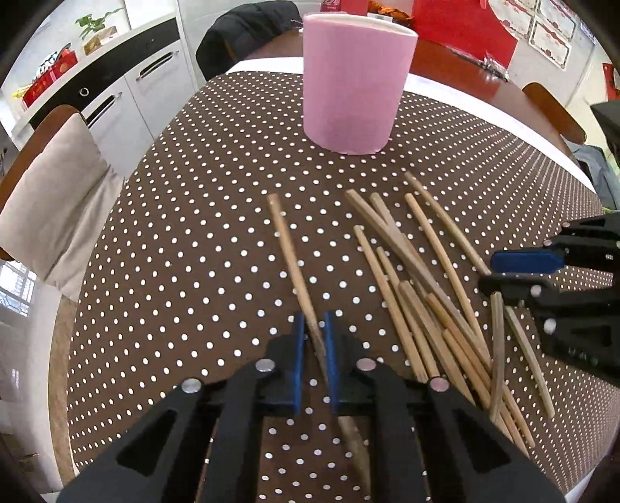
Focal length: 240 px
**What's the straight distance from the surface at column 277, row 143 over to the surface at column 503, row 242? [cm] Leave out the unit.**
22.1

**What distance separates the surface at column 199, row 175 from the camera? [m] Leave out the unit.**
0.178

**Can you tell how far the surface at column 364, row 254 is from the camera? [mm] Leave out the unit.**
151

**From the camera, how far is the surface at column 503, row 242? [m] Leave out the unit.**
0.161

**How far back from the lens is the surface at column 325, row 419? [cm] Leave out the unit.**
11.2

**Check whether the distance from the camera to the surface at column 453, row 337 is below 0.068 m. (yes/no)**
no

